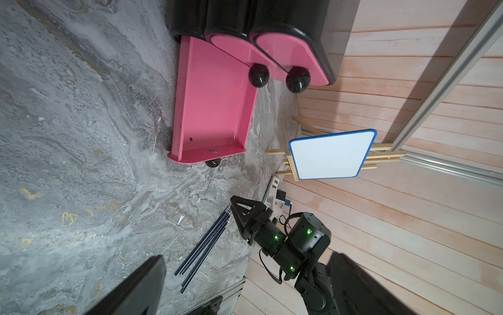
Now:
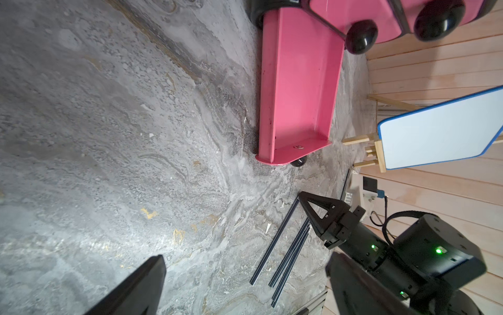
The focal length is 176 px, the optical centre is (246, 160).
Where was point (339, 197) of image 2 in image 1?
[260, 198]
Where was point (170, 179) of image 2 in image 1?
[62, 163]
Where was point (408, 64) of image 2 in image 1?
[322, 99]
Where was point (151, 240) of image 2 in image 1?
[31, 221]
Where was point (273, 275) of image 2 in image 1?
[183, 263]
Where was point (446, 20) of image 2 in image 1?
[300, 82]
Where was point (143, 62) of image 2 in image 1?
[37, 49]
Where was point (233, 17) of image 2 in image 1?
[152, 28]
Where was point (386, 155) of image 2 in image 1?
[297, 168]
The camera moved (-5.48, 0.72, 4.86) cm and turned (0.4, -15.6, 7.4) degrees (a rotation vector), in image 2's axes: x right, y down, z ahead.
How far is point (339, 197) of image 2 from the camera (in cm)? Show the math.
Match in image 1: (260, 198)
Lens distortion: small
Without the rotation = (260, 198) rotated by (-0.4, 15.6, -7.4) degrees = (316, 196)
Disparity in x = 316 - 339 = -23 px
Pixels from centre = 316 - 246 = 70 px
Depth = (focal length * move right - pixels from centre * move ahead) / disparity = (176 * (-5.48) - 70 * 4.86) / (-23) = (-964.48 - 340.2) / (-23) = -1304.68 / (-23) = 56.7 cm
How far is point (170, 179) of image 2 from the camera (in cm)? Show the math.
Match in image 1: (62, 163)
Lens distortion: small
Without the rotation = (62, 163) rotated by (-0.4, 15.6, -7.4) degrees = (143, 180)
Disparity in x = 143 - 170 = -27 px
Pixels from centre = 143 - 246 = -103 px
Depth = (focal length * move right - pixels from centre * move ahead) / disparity = (176 * (-5.48) - (-103) * 4.86) / (-27) = (-964.48 - (-500.58)) / (-27) = -463.9 / (-27) = 17.2 cm
